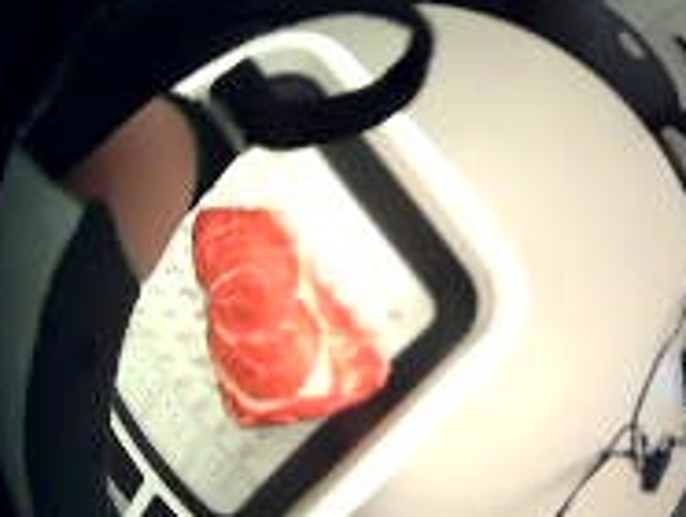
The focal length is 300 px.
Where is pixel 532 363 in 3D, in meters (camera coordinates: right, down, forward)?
(0.204, 0.116, 0.271)

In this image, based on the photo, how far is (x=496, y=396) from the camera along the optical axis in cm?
26.6

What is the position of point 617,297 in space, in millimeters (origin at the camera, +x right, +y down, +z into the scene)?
(375, 44, 294)

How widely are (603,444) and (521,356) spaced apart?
0.665ft

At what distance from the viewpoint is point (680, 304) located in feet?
0.995

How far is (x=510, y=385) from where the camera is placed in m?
0.268

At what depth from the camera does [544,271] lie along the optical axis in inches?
11.71

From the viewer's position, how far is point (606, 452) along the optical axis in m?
0.234

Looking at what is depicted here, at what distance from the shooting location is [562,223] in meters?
0.315

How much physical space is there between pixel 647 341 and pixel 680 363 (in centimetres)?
15.3

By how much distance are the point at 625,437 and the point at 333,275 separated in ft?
1.536

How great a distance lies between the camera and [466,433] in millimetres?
256

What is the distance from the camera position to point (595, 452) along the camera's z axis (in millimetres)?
236

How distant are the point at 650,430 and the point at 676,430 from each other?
0.406 feet

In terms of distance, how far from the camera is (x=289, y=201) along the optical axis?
9.20 inches

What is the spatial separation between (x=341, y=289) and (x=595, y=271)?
339 millimetres

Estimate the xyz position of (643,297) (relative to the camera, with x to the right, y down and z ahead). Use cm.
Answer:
(45.5, 4.6, 29.8)

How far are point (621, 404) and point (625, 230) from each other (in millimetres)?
280
